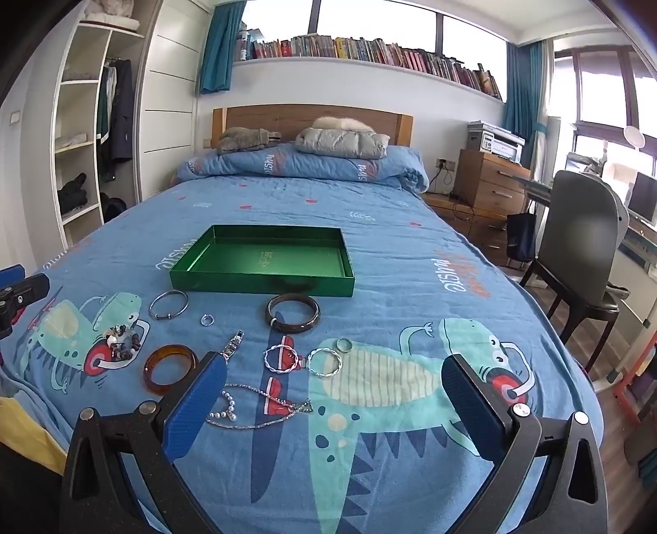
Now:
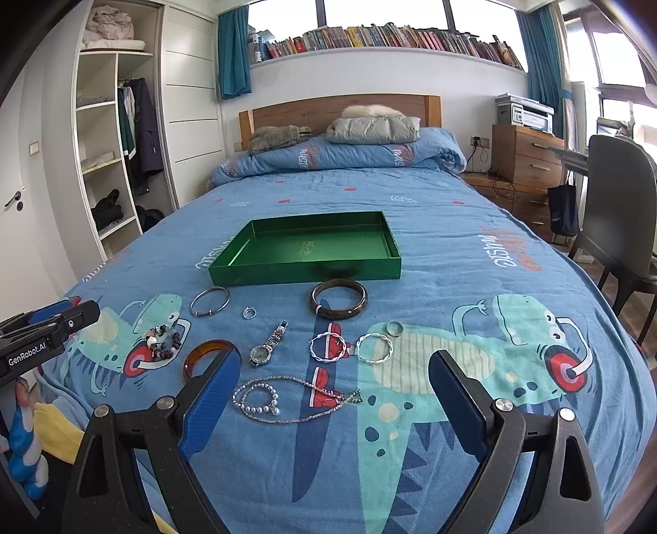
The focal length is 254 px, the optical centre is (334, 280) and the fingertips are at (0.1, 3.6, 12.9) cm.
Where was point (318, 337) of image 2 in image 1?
[272, 348]
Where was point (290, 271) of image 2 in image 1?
[247, 281]
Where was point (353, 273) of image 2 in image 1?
[308, 288]
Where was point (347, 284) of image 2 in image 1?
[302, 299]
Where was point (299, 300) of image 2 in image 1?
[255, 311]
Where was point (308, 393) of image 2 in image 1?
[262, 402]
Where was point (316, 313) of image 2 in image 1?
[271, 325]
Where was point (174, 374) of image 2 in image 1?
[134, 375]
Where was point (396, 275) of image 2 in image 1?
[348, 293]
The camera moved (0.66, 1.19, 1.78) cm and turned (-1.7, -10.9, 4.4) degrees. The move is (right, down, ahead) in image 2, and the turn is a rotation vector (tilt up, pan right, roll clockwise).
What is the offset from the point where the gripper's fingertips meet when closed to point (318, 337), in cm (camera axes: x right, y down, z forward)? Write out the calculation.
In image 1: (272, 348)
Lens distortion: small
Without the rotation = (272, 348) rotated by (1.7, 10.9, -4.4) degrees = (327, 341)
Parallax in x = 327 − 318 = 9 px, too small to triangulate
Estimated depth ≈ 28.3 cm
Right of the camera = (x − centre x) × depth ÷ focal length = (318 − 334) × 28.3 ÷ 254 = -1.8 cm
Down from the camera = (y − centre y) × depth ÷ focal length = (337 − 280) × 28.3 ÷ 254 = 6.4 cm
From the fingertips = (right, down, depth) − fingertips = (-1.8, 6.4, 28.3) − (0.1, 3.6, 12.9) = (-1.9, 2.8, 15.4) cm
Between the fingers? no
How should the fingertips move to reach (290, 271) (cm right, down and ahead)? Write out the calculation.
In image 1: (247, 281)
Lens distortion: small
Without the rotation = (247, 281) rotated by (1.7, 10.9, -4.4) degrees = (298, 278)
Parallax in x = 298 − 290 = 8 px, too small to triangulate
Estimated depth ≈ 36.7 cm
Right of the camera = (x − centre x) × depth ÷ focal length = (290 − 334) × 36.7 ÷ 254 = -6.4 cm
Down from the camera = (y − centre y) × depth ÷ focal length = (271 − 280) × 36.7 ÷ 254 = -1.3 cm
From the fingertips = (right, down, depth) − fingertips = (-6.4, -1.3, 36.7) − (0.1, 3.6, 12.9) = (-6.5, -4.9, 23.8) cm
Between the fingers? no
